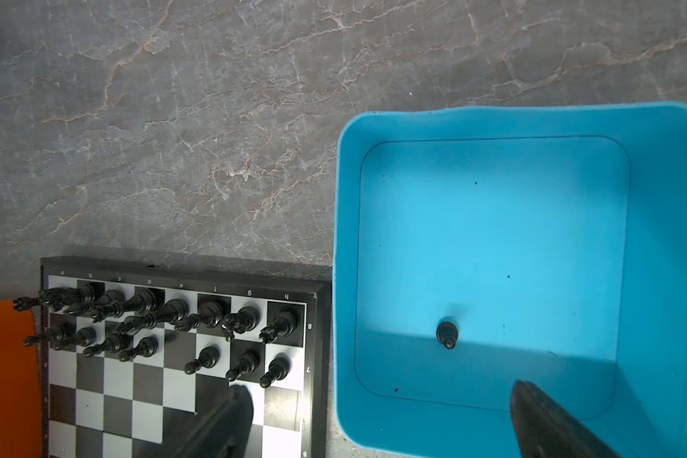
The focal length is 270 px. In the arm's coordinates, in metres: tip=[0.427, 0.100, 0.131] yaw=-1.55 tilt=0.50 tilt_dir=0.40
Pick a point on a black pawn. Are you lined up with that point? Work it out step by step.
Black pawn: pixel (206, 360)
Where the gripper would land: (407, 311)
Gap right in the image ≈ -0.156 m
Gap up in the image ≈ -0.037 m
Image right, in the arm's axes = (cos(yaw), sin(yaw)) = (cos(-1.55), sin(-1.55)) = (0.021, -1.000)
Image up, in the arm's axes = (-sin(yaw), cos(yaw)) = (1.000, 0.021)
Move = gap right * image right + gap up * image up = -0.156 * (0.021, -1.000) + (-0.037) * (1.000, 0.021) = (-0.040, 0.155) m
Goal = tip + move = (0.427, 0.100) + (-0.040, 0.155) = (0.387, 0.255) m
Distance to move = sqrt((-0.040)^2 + 0.155^2) = 0.160 m
Lined up (within 0.02 m)? 0.160 >= 0.02, so no
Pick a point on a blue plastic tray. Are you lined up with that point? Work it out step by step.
Blue plastic tray: pixel (522, 223)
Where the gripper would land: (407, 311)
Gap right in the image ≈ 0.081 m
Gap up in the image ≈ 0.062 m
Image right, in the arm's axes = (cos(yaw), sin(yaw)) = (cos(-1.55), sin(-1.55)) = (0.021, -1.000)
Image up, in the arm's axes = (-sin(yaw), cos(yaw)) = (1.000, 0.021)
Move = gap right * image right + gap up * image up = 0.081 * (0.021, -1.000) + 0.062 * (1.000, 0.021) = (0.064, -0.080) m
Goal = tip + move = (0.427, 0.100) + (0.064, -0.080) = (0.491, 0.020) m
Distance to move = sqrt(0.064^2 + (-0.080)^2) = 0.102 m
Lined up (within 0.02 m)? 0.102 >= 0.02, so no
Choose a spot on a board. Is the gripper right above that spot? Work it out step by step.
Board: pixel (114, 405)
Where the gripper would land: (407, 311)
Gap right in the image ≈ -0.260 m
Gap up in the image ≈ -0.087 m
Image right, in the arm's axes = (cos(yaw), sin(yaw)) = (cos(-1.55), sin(-1.55)) = (0.021, -1.000)
Image up, in the arm's axes = (-sin(yaw), cos(yaw)) = (1.000, 0.021)
Move = gap right * image right + gap up * image up = -0.260 * (0.021, -1.000) + (-0.087) * (1.000, 0.021) = (-0.092, 0.258) m
Goal = tip + move = (0.427, 0.100) + (-0.092, 0.258) = (0.335, 0.358) m
Distance to move = sqrt((-0.092)^2 + 0.258^2) = 0.274 m
Lined up (within 0.02 m)? 0.274 >= 0.02, so no
